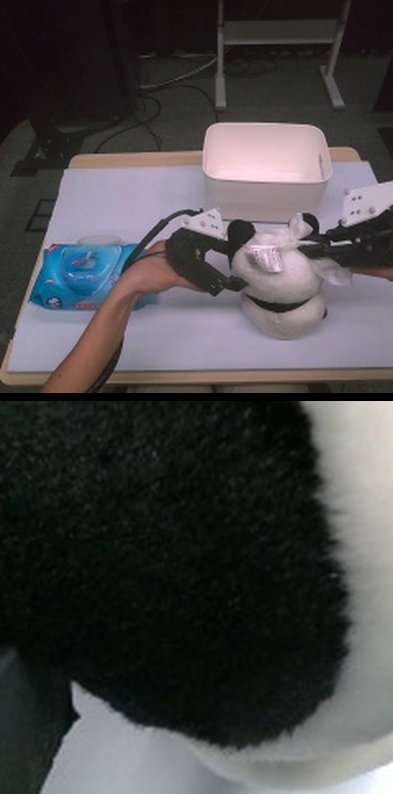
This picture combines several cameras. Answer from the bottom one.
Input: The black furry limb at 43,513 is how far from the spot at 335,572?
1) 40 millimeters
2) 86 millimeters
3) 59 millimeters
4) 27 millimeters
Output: 1
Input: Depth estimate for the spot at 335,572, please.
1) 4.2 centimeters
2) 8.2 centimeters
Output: 2
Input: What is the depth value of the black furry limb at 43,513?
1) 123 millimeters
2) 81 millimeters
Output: 2
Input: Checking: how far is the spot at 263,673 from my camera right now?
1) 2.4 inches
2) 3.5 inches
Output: 2
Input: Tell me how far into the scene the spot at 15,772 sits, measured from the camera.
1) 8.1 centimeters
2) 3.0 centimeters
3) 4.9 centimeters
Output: 1
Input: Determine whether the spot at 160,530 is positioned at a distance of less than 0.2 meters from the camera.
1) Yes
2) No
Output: 1
